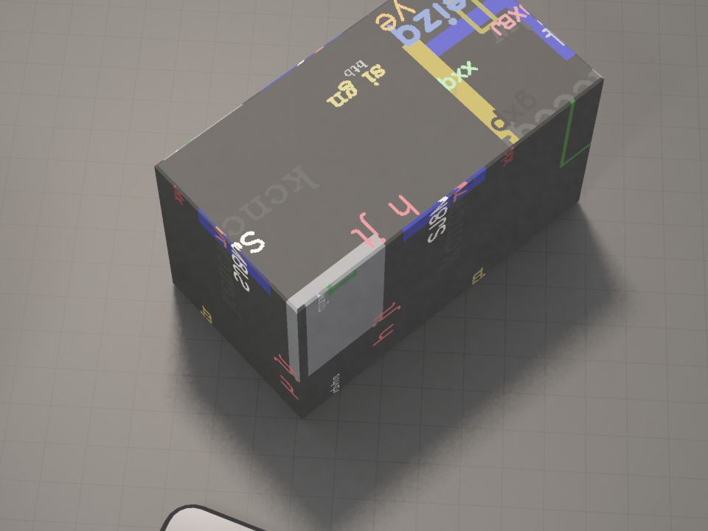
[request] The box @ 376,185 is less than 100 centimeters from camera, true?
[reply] yes
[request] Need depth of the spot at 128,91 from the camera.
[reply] 68.7 centimeters
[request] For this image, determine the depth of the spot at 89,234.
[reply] 65.9 centimeters
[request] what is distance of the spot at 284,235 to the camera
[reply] 57.2 centimeters
